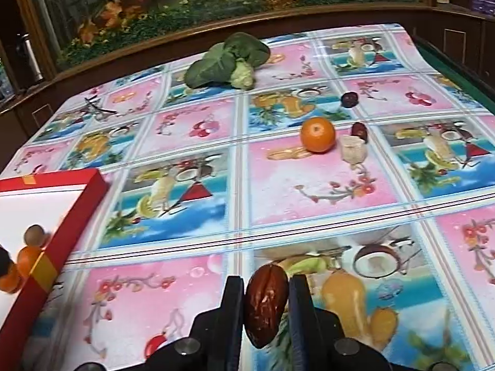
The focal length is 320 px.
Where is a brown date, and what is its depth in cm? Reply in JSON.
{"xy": [264, 311], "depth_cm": 10.7}
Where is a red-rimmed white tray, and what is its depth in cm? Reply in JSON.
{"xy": [57, 234], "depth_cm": 24.1}
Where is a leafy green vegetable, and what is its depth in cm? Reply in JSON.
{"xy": [227, 67], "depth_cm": 44.5}
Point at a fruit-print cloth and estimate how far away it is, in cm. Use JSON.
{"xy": [319, 195], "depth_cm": 26.1}
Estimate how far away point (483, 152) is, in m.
0.267
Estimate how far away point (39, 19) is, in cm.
101.4
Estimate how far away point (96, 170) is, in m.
0.306
